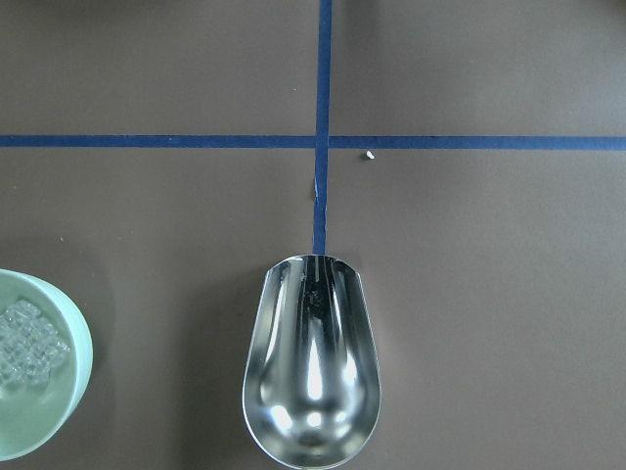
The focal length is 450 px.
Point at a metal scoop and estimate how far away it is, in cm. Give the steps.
Position in the image: (311, 384)
Opposite edges: (247, 361), (377, 361)
Size in pixels = 377 - 247 = 130 px
Physical size ≈ 9.3 cm
Distance = focal length * physical size / size in pixels = 450 * 9.3 / 130 = 32.2 cm
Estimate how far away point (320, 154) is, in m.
0.359
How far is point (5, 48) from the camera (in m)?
0.380
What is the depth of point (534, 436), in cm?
34.4
